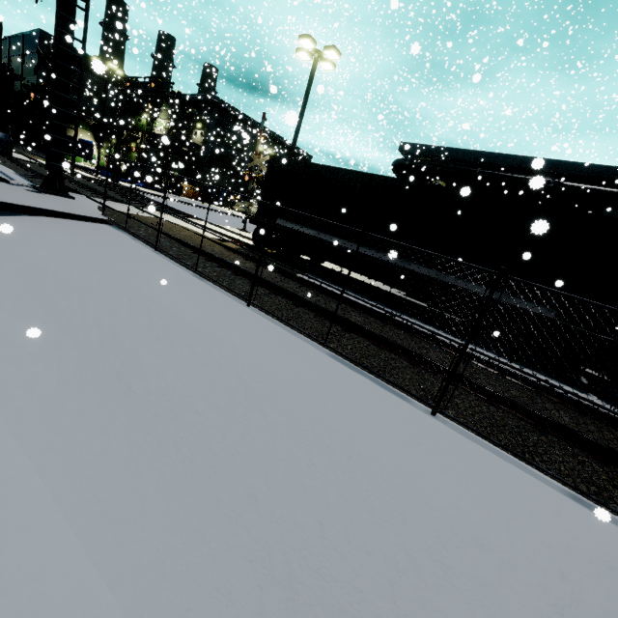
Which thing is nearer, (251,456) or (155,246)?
(251,456)

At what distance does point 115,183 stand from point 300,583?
31930mm

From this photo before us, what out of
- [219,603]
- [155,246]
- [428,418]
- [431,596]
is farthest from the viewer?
[155,246]

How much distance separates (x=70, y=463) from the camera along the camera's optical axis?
2.53 m

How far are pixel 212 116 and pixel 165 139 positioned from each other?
47024 mm

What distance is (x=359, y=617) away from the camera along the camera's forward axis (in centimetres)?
205

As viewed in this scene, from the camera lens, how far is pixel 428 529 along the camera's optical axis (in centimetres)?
257

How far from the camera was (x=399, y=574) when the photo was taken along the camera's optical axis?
228 centimetres

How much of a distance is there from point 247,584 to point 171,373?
2.41 metres

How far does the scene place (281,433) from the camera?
3.21 meters

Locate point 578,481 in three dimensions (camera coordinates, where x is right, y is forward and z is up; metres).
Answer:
(3.37, 3.86, -2.15)

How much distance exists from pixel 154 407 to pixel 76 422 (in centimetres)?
68

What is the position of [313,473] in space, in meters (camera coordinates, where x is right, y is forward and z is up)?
(0.04, 2.88, -1.53)

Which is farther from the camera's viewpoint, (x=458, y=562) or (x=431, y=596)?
(x=458, y=562)

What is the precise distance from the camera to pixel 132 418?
10.4 ft

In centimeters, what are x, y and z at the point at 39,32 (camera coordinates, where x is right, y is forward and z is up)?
(-3543, 4056, 3632)

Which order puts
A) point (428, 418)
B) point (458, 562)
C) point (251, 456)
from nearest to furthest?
point (458, 562) < point (251, 456) < point (428, 418)

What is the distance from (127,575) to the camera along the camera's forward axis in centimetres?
195

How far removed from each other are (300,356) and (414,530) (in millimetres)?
2870

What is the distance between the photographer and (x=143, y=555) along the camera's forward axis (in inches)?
81.7

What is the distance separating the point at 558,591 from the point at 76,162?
212 ft

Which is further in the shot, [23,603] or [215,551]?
[215,551]

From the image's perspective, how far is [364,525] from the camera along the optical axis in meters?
2.53
